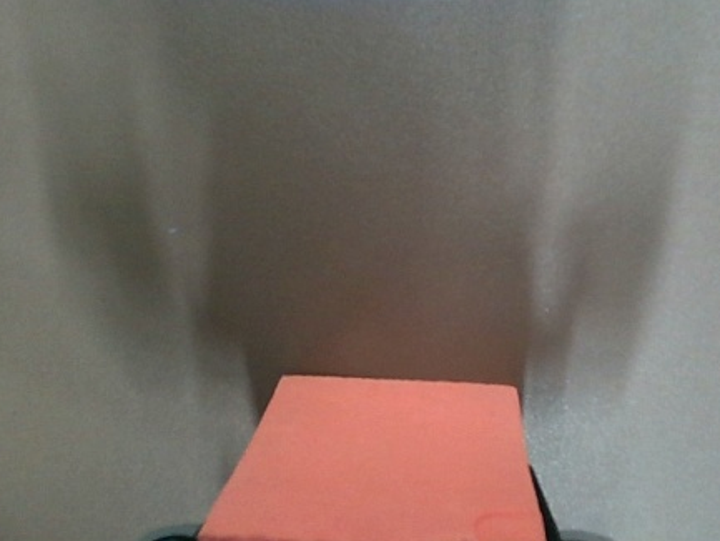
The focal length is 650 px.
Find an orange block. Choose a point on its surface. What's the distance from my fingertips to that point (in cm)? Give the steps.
Where the fingertips would meet: pixel (390, 515), depth ≈ 16.4 cm
Orange block: pixel (371, 531), depth ≈ 11.0 cm
Forward = object depth - fingertip depth = 11.0 - 16.4 = -5.4 cm
Right of the fingertips ≈ 0.0 cm
Down from the fingertips ≈ -1.8 cm
Total distance = sqrt(forward^2 + right^2 + down^2) = sqrt((-5.4)^2 + 0.0^2 + (-1.8)^2) = 5.7 cm
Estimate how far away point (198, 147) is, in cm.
14.7
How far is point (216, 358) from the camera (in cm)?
16.3
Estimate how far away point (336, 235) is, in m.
0.151
